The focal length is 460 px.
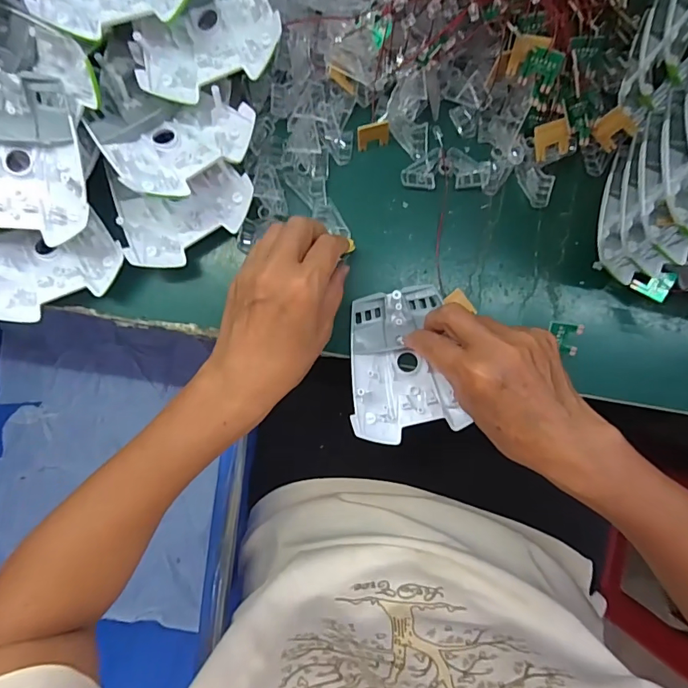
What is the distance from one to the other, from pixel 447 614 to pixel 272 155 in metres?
0.37

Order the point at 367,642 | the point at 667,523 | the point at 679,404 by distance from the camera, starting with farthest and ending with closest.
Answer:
the point at 679,404, the point at 367,642, the point at 667,523

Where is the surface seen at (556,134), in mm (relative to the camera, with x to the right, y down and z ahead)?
(159, -157, 336)

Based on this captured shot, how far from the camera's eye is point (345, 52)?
32.7 cm

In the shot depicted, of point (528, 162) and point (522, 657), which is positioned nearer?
point (522, 657)

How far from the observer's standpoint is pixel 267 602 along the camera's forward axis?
1.146 feet

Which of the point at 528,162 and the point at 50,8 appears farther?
the point at 528,162

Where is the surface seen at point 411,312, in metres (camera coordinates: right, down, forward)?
(0.053, -0.025, 0.354)

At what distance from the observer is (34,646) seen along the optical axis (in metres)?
0.27

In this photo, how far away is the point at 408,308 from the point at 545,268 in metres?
0.12

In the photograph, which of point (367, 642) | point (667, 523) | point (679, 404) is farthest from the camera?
point (679, 404)

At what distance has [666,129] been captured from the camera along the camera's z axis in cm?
28.9

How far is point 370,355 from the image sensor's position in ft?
1.15

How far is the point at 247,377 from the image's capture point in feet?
0.94

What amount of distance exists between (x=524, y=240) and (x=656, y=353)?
0.14m

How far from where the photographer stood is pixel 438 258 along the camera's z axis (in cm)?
36.2

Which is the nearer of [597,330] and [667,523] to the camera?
[667,523]

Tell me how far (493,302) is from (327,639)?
0.870 feet

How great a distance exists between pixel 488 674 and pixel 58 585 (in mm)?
257

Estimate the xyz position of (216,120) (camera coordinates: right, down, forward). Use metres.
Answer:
(-0.094, -0.165, 0.333)

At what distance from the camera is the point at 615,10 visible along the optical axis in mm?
340

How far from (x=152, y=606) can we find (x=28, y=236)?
0.63 meters

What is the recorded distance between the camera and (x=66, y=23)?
0.932 ft
